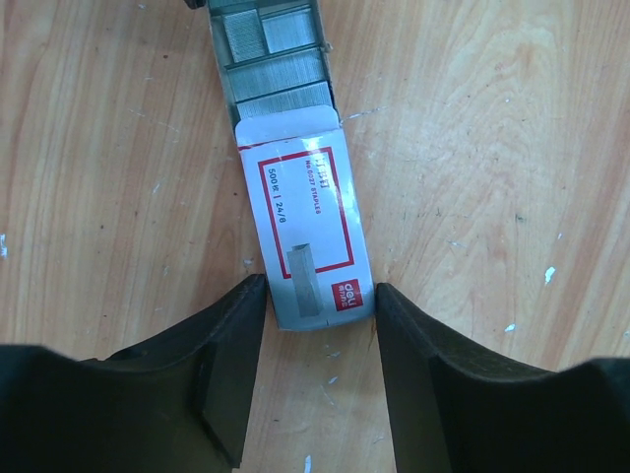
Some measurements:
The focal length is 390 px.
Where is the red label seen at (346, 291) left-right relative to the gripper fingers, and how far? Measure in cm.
1.0cm right or so.

